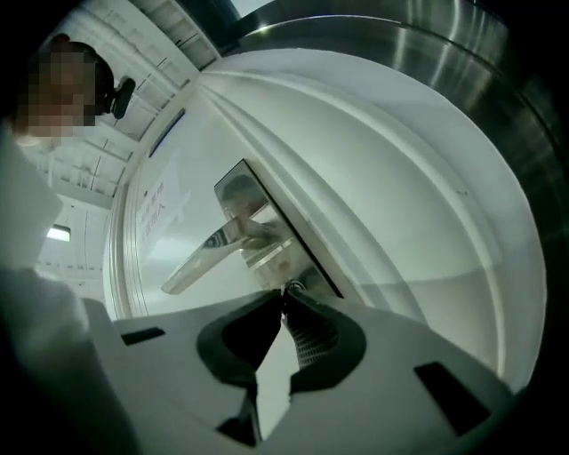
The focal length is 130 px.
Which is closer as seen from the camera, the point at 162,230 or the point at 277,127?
the point at 277,127

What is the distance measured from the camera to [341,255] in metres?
0.100

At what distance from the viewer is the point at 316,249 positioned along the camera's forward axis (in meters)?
0.126

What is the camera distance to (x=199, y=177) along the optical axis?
0.756 ft

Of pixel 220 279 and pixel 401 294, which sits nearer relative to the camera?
pixel 401 294

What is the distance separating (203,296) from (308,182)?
0.721 ft

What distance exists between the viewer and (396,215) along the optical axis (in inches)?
3.05

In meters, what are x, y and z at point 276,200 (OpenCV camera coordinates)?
(-0.010, -0.029, 0.155)

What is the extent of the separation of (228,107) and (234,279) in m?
0.298

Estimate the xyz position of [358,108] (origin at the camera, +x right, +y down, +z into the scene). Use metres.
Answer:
(0.070, -0.110, 0.093)

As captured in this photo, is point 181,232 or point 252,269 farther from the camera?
point 181,232

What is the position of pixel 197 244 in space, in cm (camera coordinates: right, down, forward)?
(-14.3, 3.2, 19.8)

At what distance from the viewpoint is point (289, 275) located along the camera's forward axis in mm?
129

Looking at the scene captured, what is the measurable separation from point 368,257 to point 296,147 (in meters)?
0.117

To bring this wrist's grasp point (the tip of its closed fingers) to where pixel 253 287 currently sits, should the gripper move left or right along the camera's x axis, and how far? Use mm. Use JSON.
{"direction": "left", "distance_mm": 29}

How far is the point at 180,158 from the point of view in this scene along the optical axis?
0.288 metres

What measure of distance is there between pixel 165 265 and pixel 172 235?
0.228 feet

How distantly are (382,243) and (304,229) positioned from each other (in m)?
0.072

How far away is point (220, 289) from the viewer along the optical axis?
0.548ft

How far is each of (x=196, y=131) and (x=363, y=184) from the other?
0.428 metres

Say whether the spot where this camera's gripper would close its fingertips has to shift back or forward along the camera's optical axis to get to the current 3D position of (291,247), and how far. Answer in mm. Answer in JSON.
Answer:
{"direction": "forward", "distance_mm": 26}

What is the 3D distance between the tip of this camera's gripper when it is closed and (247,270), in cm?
6.2

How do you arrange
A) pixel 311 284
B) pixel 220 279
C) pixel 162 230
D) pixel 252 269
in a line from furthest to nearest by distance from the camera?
1. pixel 162 230
2. pixel 220 279
3. pixel 252 269
4. pixel 311 284

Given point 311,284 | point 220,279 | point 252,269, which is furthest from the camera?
point 220,279

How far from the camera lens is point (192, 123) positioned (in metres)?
0.324

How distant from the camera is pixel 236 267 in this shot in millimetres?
163

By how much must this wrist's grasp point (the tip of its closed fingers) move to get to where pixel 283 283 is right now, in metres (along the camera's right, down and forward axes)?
(0.006, 0.006, 0.023)
